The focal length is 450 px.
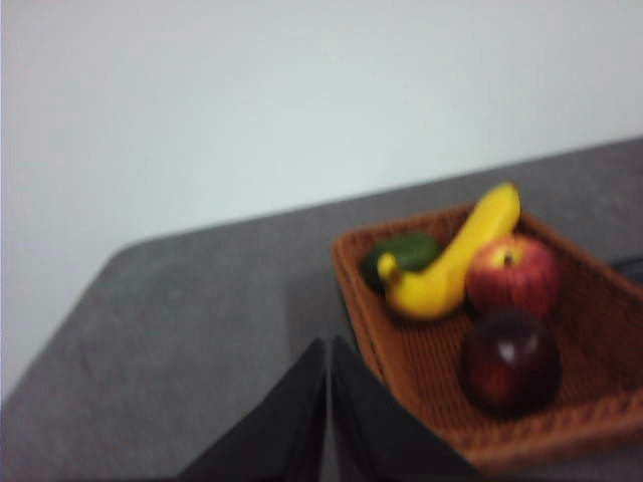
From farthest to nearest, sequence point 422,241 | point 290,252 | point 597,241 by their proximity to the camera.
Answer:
point 290,252 → point 597,241 → point 422,241

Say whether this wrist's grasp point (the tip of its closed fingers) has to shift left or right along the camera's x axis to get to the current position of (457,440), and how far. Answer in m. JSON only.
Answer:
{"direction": "right", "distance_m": 0.063}

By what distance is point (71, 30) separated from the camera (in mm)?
596

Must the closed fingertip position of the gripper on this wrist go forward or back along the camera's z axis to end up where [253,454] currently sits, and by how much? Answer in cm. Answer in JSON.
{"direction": "back", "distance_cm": 5.1}

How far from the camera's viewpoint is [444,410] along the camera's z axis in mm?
315

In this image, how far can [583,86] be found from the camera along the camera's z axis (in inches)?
28.49

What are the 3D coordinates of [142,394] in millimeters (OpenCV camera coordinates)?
(-164, 134, 403)

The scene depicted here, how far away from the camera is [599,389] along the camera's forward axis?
12.11 inches

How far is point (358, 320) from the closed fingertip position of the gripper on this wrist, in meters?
0.218

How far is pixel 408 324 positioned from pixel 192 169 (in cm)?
44.2

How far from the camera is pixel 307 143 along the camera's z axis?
70.0 cm

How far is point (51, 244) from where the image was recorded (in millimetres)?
711

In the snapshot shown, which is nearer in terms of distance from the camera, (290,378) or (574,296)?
(290,378)

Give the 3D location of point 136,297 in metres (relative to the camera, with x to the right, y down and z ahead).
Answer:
(-0.240, 0.070, 0.569)

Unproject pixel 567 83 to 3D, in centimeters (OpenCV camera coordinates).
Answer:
(37.2, -24.7, 71.8)

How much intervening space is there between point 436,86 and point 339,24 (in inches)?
6.77

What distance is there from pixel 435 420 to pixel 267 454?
10.41 inches

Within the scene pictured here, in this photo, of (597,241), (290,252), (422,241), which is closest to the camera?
(422,241)

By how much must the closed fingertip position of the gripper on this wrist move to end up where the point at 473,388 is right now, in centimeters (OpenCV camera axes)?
(9.0, 6.3, 16.7)

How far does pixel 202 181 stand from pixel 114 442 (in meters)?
0.428

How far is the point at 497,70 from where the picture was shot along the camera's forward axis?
694 millimetres

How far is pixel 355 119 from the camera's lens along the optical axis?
0.695 metres

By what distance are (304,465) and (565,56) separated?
783 millimetres

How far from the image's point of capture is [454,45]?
0.670 m

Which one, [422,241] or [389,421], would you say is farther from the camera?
[422,241]

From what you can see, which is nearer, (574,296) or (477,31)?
(574,296)
